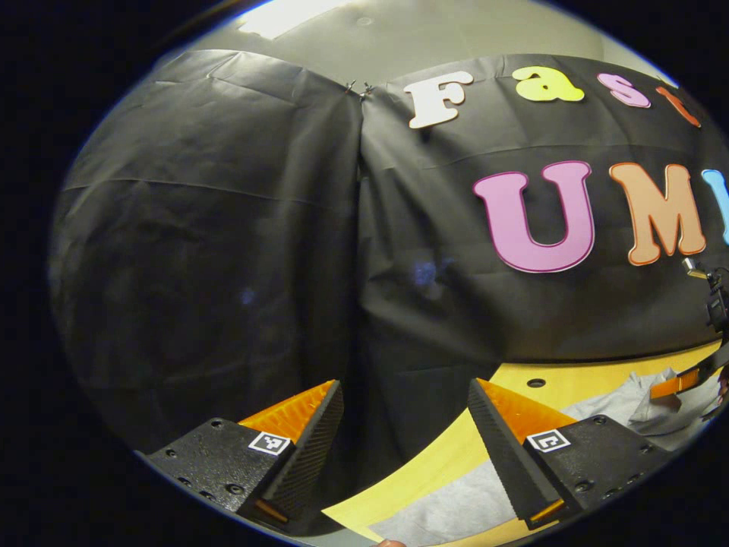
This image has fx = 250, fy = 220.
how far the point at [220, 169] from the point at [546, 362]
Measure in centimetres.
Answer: approx. 101.2 centimetres
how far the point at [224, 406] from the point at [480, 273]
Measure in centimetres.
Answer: approx. 71.6 centimetres
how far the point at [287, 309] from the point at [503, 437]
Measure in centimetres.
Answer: approx. 49.6 centimetres
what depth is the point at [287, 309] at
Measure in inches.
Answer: approx. 20.0 inches
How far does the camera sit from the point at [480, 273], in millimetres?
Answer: approx. 611 millimetres
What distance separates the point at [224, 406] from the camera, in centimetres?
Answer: approx. 34.6 centimetres
